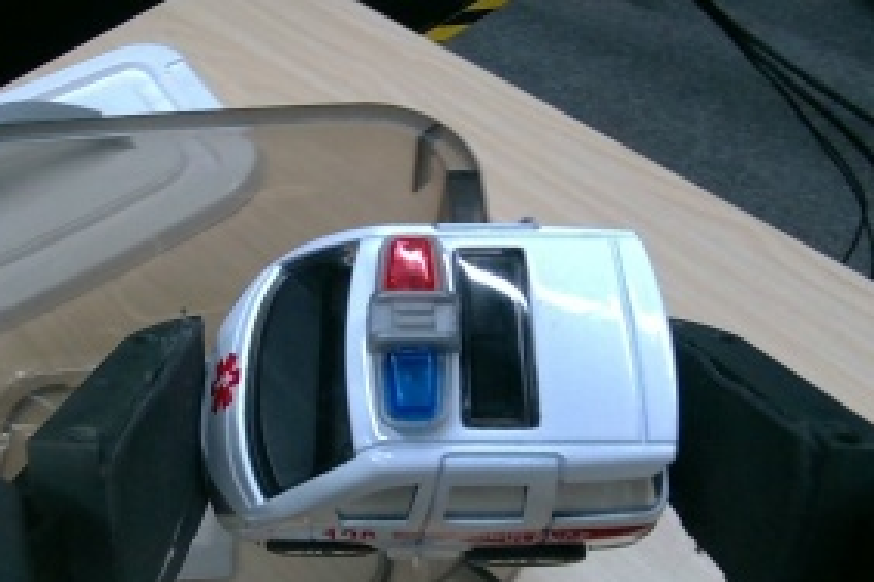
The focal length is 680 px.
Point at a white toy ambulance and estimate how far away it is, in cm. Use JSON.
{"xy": [450, 376], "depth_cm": 7.6}
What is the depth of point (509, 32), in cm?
148.8
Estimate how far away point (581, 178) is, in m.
0.376
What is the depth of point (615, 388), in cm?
7.6
